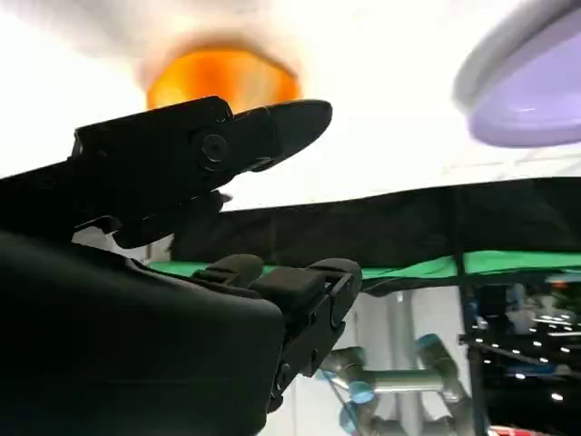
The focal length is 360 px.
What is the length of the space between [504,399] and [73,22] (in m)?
5.673

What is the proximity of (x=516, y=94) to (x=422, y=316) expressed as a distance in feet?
5.283

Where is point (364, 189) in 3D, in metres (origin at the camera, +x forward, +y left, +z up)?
(0.523, -0.108, 0.047)

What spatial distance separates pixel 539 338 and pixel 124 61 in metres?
5.365

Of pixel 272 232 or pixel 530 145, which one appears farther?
pixel 272 232

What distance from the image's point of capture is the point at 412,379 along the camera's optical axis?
1222 millimetres

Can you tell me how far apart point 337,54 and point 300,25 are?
0.036 metres

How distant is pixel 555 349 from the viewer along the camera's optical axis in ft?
13.974

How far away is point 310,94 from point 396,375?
1191mm

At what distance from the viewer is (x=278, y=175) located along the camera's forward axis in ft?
1.493

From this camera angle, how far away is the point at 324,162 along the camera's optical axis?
1.366 ft

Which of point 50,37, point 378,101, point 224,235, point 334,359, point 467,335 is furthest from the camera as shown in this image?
point 334,359

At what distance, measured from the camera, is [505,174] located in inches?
18.87

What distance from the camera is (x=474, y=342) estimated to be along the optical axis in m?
0.751

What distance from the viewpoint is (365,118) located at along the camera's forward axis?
1.041ft

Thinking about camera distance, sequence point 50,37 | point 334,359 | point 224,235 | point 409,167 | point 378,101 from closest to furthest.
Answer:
point 50,37
point 378,101
point 409,167
point 224,235
point 334,359

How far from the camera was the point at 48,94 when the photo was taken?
254 mm

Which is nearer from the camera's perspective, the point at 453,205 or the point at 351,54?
the point at 351,54

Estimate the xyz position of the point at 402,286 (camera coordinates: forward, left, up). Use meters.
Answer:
(1.148, -0.361, -0.211)

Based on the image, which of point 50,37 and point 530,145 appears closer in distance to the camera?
point 50,37

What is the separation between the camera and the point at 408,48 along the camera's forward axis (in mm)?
226

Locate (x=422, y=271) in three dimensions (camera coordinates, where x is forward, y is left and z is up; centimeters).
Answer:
(87.0, -32.3, -12.3)

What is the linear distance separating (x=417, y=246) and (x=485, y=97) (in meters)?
0.631
